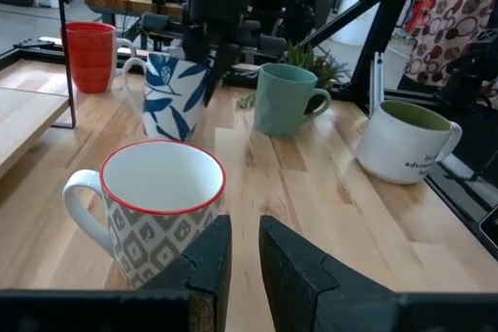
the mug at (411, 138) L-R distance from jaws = 9.1 in to the right.
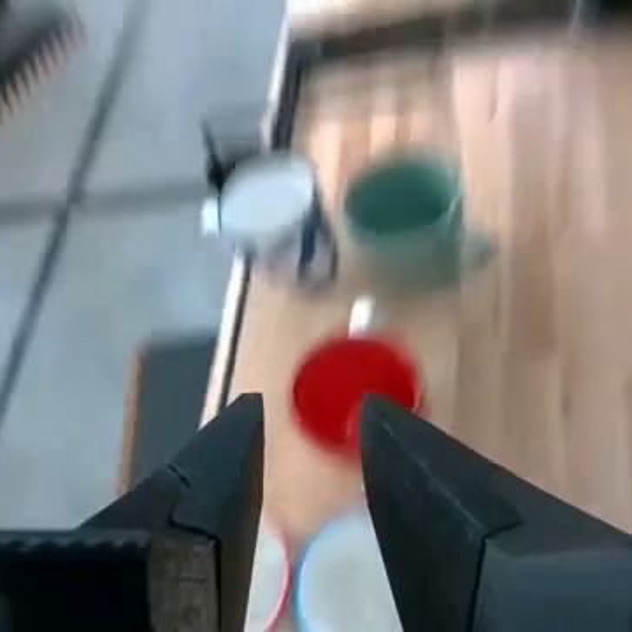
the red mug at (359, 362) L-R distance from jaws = 2.1 in to the right.
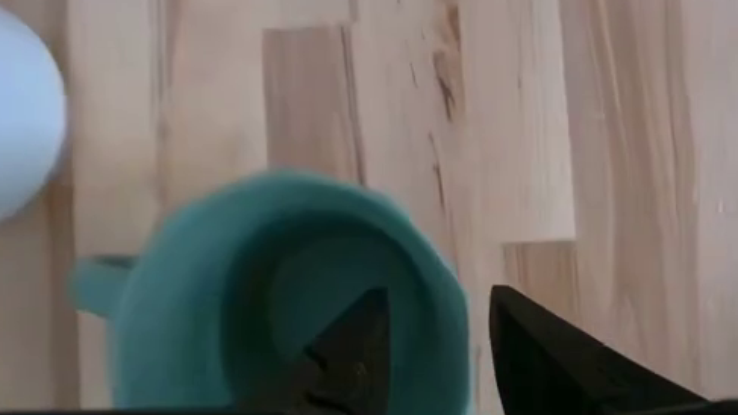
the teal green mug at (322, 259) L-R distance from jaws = 1.5 in to the left.
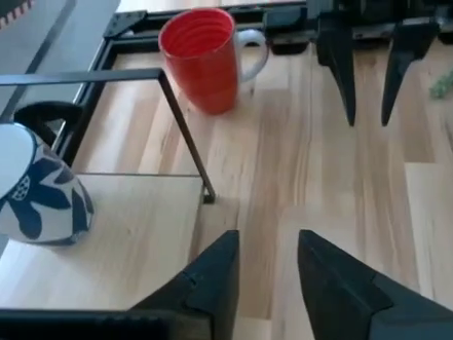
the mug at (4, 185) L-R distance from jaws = 7.1 in to the left.
